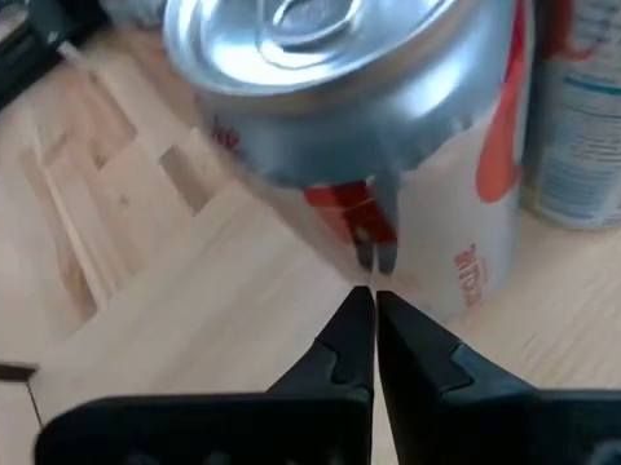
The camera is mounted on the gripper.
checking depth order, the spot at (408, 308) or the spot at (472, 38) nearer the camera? The spot at (472, 38) sits closer.
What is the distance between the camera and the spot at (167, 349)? 7.8 inches or so.
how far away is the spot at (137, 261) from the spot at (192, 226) About 3.6 inches.
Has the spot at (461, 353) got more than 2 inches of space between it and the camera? yep
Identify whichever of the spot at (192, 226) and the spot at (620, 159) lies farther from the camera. The spot at (192, 226) is further away.
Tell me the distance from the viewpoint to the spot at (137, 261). Maybe 11.5 inches.
